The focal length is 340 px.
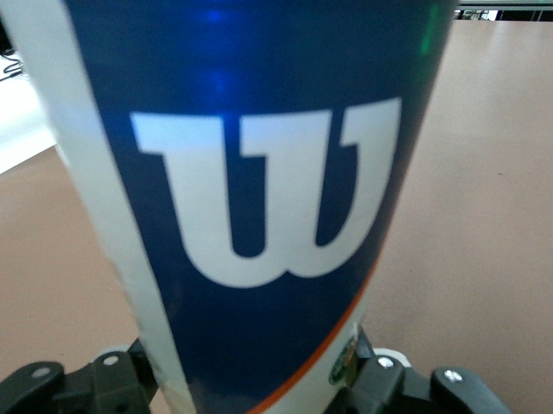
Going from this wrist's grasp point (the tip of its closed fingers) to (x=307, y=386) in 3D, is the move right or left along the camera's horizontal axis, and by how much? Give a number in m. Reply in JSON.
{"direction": "right", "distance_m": 0.018}

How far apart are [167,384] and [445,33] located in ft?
0.369

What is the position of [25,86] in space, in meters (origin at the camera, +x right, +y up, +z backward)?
(-0.543, 0.266, -0.710)

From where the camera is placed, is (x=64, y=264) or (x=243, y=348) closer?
(x=243, y=348)

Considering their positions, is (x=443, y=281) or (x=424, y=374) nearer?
(x=424, y=374)

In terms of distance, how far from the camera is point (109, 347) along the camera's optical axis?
0.227 metres

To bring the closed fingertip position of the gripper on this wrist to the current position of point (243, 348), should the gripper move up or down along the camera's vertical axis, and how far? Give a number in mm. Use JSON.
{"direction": "up", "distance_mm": 32}

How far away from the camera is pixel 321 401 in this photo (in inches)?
4.03

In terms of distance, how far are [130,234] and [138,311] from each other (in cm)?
2.7

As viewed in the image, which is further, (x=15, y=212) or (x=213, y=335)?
(x=15, y=212)

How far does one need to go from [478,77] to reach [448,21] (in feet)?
2.213

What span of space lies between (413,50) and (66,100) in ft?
0.184

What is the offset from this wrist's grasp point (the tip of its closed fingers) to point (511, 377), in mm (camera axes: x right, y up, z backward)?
(150, -38, -35)

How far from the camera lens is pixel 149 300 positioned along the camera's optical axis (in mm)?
72

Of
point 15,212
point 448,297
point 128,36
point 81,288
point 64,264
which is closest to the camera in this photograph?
point 128,36

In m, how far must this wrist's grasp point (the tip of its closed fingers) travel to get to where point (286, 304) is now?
0.105

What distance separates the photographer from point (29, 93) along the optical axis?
0.673m

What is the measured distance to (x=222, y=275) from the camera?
6.3cm

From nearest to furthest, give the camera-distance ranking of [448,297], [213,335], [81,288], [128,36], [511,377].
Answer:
1. [128,36]
2. [213,335]
3. [511,377]
4. [448,297]
5. [81,288]

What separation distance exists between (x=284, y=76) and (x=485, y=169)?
40.0 centimetres

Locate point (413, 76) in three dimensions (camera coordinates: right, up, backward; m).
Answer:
(0.023, 0.023, -0.057)

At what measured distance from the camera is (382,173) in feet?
0.211

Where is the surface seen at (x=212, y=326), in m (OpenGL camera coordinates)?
(-0.014, -0.025, -0.071)

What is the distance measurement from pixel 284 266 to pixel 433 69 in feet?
0.153

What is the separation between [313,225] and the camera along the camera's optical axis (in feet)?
0.201

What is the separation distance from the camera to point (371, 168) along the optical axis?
61mm

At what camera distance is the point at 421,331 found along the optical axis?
0.225 meters
